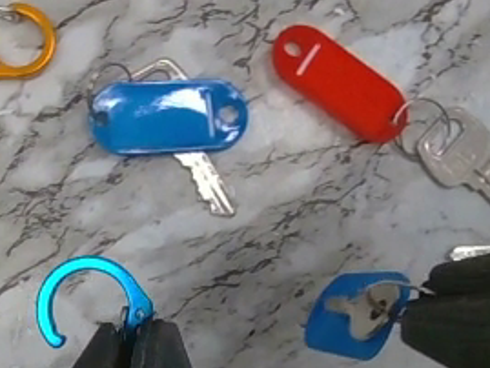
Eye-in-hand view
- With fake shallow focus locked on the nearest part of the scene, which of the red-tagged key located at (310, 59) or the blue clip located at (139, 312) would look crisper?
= the blue clip
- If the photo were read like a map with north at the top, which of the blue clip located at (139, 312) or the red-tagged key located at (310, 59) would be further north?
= the red-tagged key
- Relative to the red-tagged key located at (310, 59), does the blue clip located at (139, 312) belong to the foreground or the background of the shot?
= the foreground
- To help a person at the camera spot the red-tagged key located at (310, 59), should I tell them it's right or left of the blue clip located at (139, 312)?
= right
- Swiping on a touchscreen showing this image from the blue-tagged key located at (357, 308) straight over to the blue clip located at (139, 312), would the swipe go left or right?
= left
